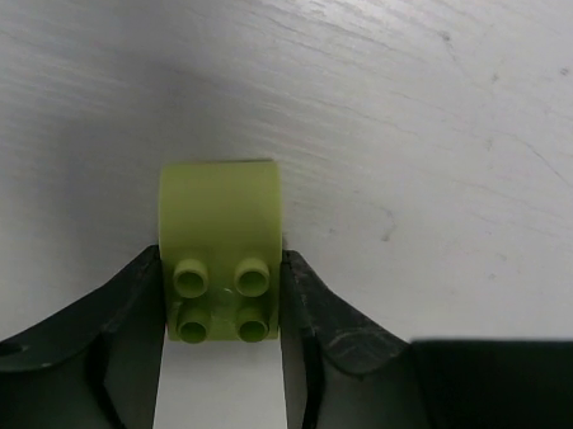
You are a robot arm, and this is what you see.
- In this photo, does the surface at (421,234) lie less than 10 centimeters from the point the shot was taken from? Write 1 for yes and 0 for no.
= 0
- Has the surface at (137,149) got more than 20 centimeters of space between it and the camera? Write 1 for yes and 0 for no.
= 0
- Which lies at a shorter distance from the camera: the surface at (510,265) or the surface at (257,222)?
= surface at (257,222)
- how far away is the surface at (184,243) from the camera in this shot
Measure in cm. A rough figure will do.
= 13
- Tell me how far it is between the surface at (184,243) and the surface at (120,323). Measure in cm. A rough figure will do.
= 4
